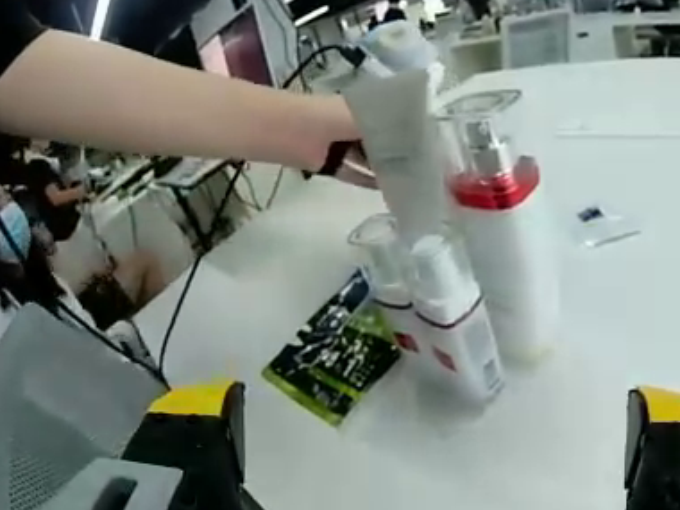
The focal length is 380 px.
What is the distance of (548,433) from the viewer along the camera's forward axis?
0.17m

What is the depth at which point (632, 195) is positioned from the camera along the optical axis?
0.29m

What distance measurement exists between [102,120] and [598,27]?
2.48 meters

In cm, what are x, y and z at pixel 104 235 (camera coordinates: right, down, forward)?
(-111.5, -5.6, 151.8)

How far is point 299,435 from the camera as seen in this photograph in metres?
0.25

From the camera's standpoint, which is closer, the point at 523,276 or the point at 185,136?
the point at 523,276

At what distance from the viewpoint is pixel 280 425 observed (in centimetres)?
26.5

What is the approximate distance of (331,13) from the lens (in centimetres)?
455.0

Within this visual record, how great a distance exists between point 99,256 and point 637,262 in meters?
1.84

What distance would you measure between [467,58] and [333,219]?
2320 mm

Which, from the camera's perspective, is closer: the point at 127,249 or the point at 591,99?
the point at 591,99

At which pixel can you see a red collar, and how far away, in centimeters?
(496, 190), 16.0 centimeters

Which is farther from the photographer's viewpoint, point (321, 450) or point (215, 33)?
point (215, 33)

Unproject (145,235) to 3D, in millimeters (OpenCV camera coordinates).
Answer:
(-939, -68, 1637)

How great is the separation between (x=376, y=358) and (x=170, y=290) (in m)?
0.43

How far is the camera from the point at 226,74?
79.3 centimetres

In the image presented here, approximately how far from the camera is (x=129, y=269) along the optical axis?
1.53 m

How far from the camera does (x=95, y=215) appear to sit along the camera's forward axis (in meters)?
1.51
